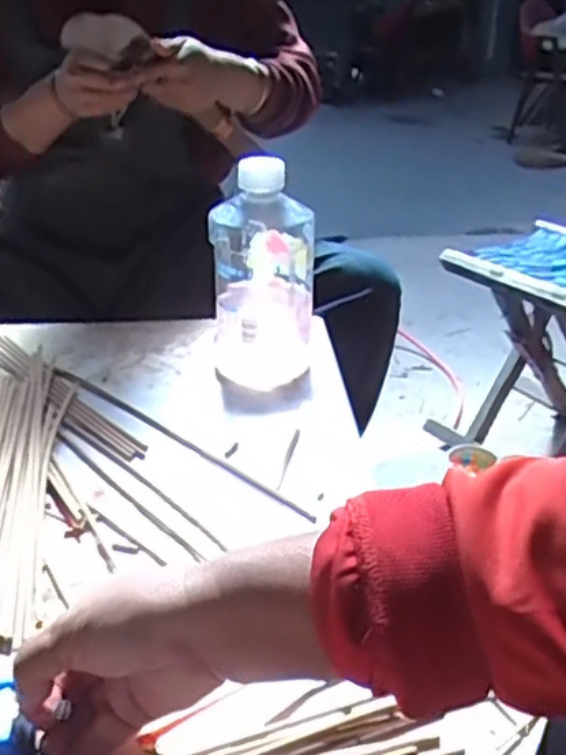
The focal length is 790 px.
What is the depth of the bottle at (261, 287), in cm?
74.4
